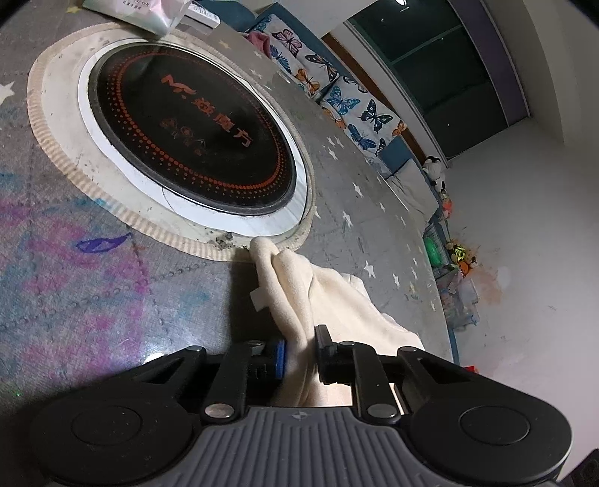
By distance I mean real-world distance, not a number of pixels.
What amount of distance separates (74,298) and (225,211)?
0.124 m

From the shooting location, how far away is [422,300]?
47.9 centimetres

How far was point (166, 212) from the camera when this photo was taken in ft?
0.491

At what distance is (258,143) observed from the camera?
27.1cm

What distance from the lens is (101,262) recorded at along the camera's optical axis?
0.346 ft

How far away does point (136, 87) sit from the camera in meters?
0.164

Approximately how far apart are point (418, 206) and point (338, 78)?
127.4cm

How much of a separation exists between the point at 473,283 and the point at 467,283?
0.268 meters

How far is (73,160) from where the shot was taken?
10.6 centimetres

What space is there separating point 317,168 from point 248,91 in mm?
142

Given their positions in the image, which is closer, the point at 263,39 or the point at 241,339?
the point at 241,339

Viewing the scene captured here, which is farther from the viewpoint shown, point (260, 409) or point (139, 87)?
point (139, 87)

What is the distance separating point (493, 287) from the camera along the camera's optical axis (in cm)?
195.7

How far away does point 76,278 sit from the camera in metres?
0.093

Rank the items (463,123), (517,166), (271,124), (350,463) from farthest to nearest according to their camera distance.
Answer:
(463,123) > (517,166) > (271,124) > (350,463)

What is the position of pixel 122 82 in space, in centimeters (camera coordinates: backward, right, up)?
(-15.3, -14.3, 14.5)

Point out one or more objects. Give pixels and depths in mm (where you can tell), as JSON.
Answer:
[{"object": "grey star-patterned table", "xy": [356, 157]}, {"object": "cream fleece garment", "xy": [330, 300], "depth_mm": 195}]

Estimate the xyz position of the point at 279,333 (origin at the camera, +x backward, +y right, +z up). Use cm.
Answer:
(-17.3, -1.4, -4.5)
